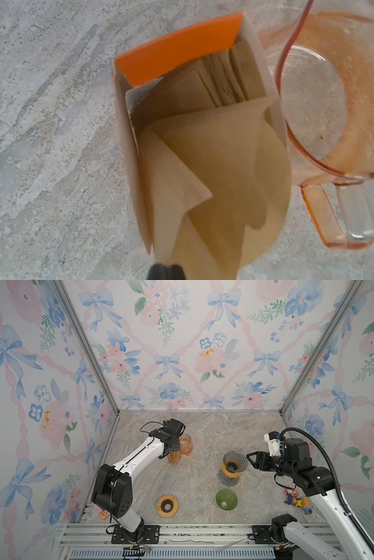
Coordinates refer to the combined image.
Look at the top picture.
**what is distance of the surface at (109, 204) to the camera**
22.9 centimeters

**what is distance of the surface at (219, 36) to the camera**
12.0 centimeters

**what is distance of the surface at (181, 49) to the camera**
11.7 centimeters

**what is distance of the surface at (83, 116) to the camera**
22.6 centimeters

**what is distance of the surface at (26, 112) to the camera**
22.4 centimeters

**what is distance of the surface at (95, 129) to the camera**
22.7 centimeters

